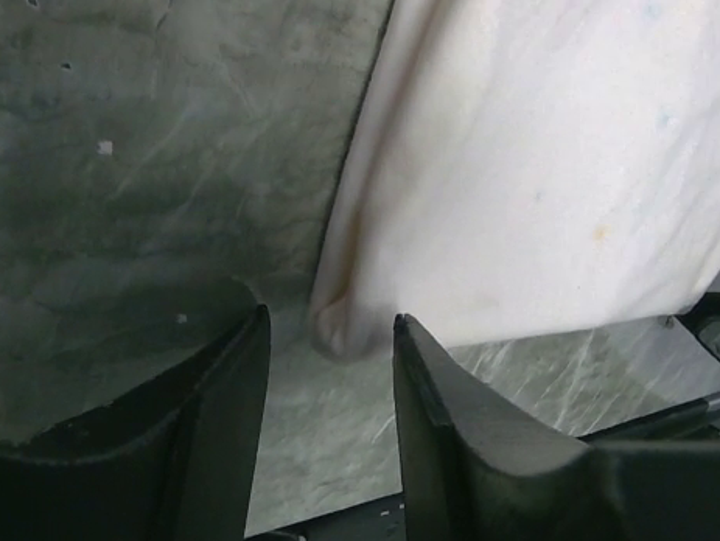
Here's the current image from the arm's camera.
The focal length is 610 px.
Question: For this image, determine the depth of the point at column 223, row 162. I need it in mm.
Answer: 125

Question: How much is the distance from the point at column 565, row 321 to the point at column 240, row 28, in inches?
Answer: 6.2

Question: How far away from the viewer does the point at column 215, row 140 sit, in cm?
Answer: 12.2

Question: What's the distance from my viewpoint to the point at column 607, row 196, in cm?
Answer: 19.6

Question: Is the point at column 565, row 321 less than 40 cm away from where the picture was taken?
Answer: yes

